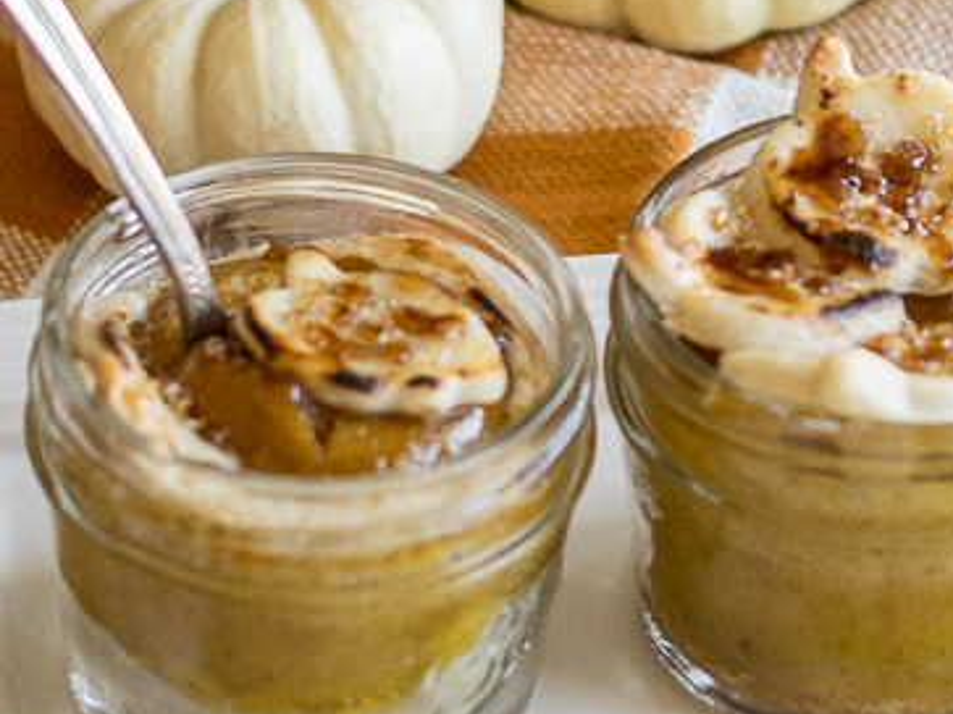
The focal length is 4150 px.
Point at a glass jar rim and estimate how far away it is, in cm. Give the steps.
Pixel: (339, 179)
Edges: (45, 300), (592, 337)
Apparent span = sqrt((592 - 45)^2 + (337 - 300)^2) = 548 px
True span: about 6.8 cm
Distance from the camera = focal length * true span / apparent span = 4150 * 6.8 / 548 = 51.5 cm
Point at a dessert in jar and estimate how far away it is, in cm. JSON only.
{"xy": [883, 410], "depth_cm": 48.4}
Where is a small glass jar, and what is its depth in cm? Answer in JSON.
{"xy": [311, 563], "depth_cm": 48.3}
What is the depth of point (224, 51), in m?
0.613
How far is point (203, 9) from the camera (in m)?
0.619
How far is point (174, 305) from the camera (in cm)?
51.4
